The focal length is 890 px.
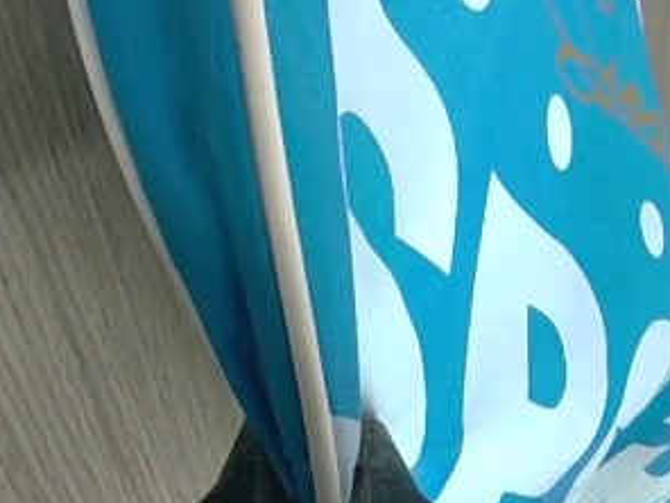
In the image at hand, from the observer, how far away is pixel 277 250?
0.11 metres

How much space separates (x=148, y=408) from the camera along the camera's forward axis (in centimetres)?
26.6

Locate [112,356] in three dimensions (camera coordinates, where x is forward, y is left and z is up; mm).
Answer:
(249, 63, -30)

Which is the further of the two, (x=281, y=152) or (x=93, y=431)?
(x=93, y=431)

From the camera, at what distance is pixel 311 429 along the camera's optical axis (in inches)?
4.47

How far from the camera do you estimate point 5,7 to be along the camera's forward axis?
0.19m

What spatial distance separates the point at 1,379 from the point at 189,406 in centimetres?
6.4

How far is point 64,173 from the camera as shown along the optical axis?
0.22 m

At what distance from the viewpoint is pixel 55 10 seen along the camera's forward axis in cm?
20.2

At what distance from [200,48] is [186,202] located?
0.02 meters

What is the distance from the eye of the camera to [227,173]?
11.6 cm

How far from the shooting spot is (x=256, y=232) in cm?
11.5

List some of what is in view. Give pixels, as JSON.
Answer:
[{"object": "seemingly limp bag", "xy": [519, 191]}]

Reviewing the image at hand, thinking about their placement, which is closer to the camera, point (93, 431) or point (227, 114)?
point (227, 114)

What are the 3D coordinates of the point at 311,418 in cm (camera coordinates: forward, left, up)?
(11.3, 0.3, -2.1)
